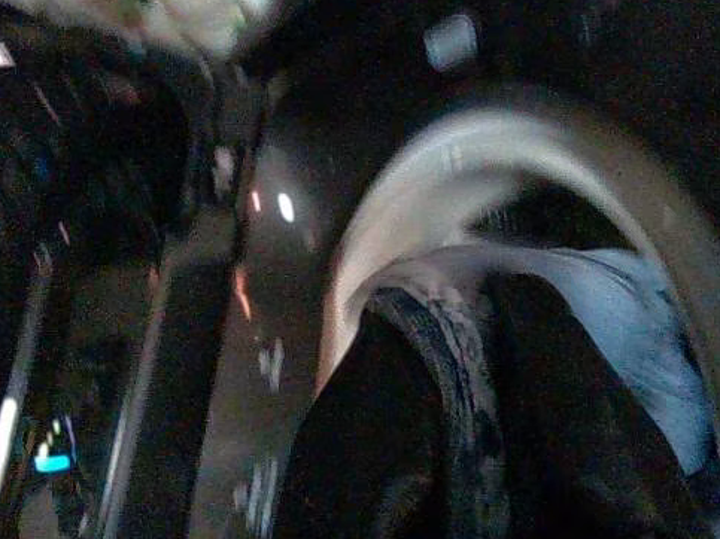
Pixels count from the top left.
- which is deeper the spot at (x=97, y=197) or the spot at (x=449, y=457)
= spot at (x=97, y=197)
- which is deeper the spot at (x=392, y=341) or the spot at (x=164, y=209)
= spot at (x=164, y=209)
- which is deeper the spot at (x=436, y=21) or the spot at (x=504, y=434)
= spot at (x=436, y=21)
- At what distance from the camera does the spot at (x=564, y=395) appear? Report lengths in cm. Round it.
= 6
